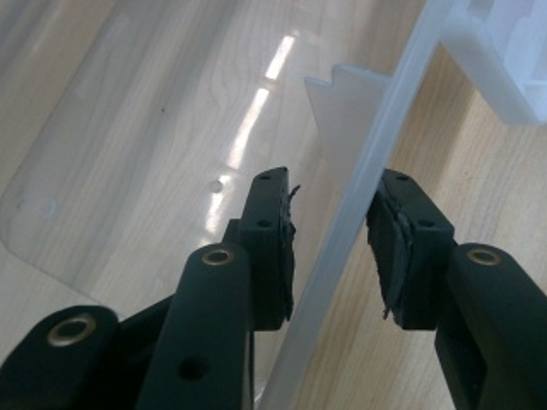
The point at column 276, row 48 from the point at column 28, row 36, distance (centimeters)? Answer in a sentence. Measured point to point, the point at column 276, row 48 and the point at column 28, row 36 are 14.8 cm apart.
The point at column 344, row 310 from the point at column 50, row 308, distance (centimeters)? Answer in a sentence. Measured point to point, the point at column 344, row 310 and the point at column 50, row 308 are 13.9 cm apart.
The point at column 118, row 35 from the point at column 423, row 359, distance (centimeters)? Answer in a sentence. Measured point to point, the point at column 118, row 35 and the point at column 423, row 359 are 22.4 cm apart.
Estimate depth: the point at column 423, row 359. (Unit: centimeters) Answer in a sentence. The z-distance from the camera to the point at column 423, row 359 is 14.4 cm.
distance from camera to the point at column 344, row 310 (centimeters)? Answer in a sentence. In this image, the depth of the point at column 344, row 310 is roughly 15.5 cm.
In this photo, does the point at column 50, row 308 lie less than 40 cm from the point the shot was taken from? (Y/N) Y
